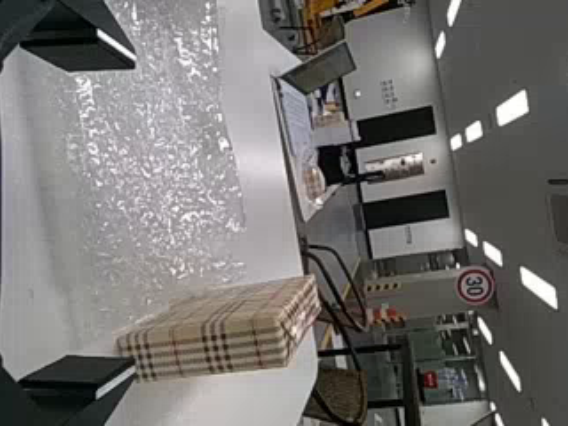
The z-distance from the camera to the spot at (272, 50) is 118.9 centimetres.
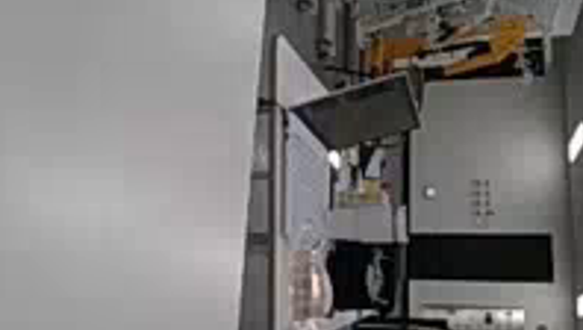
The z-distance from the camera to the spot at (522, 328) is 837.9 centimetres.
